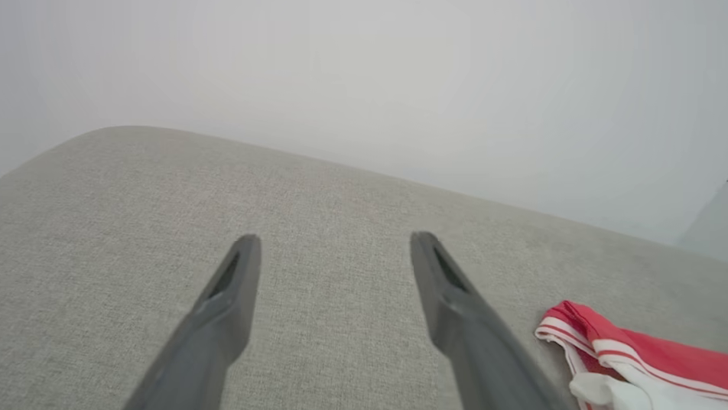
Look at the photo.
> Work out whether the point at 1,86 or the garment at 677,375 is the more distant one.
point at 1,86
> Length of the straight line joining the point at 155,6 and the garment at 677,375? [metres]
0.725
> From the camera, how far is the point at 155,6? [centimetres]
52.8
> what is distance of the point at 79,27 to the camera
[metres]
0.538
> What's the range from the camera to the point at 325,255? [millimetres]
317
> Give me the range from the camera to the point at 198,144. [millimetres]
461
